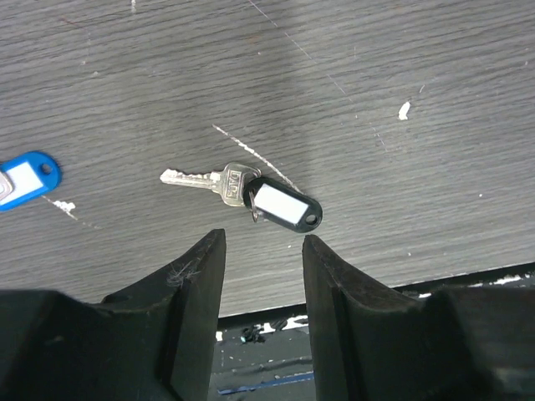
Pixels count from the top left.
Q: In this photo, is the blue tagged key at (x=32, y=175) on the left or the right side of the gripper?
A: left
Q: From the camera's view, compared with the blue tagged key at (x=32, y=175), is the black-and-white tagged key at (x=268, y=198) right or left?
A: right
